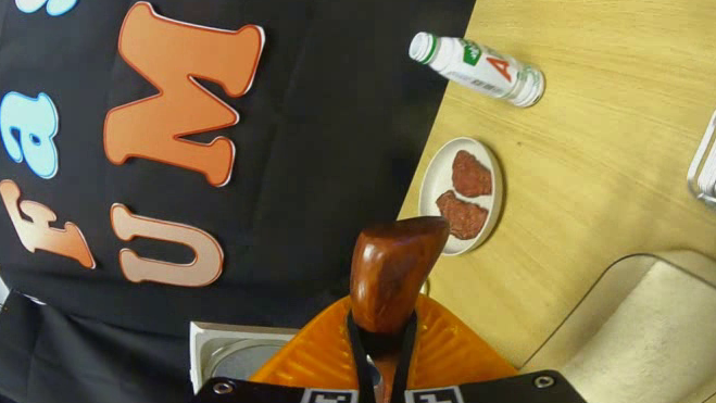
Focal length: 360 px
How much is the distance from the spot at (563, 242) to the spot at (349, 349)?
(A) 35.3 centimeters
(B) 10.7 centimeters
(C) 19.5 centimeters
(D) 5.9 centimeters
(A)
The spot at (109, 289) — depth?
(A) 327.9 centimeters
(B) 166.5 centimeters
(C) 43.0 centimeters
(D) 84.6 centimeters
(D)
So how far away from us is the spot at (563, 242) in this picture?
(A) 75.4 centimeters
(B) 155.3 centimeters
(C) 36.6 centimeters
(C)
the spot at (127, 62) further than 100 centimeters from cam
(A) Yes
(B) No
(B)
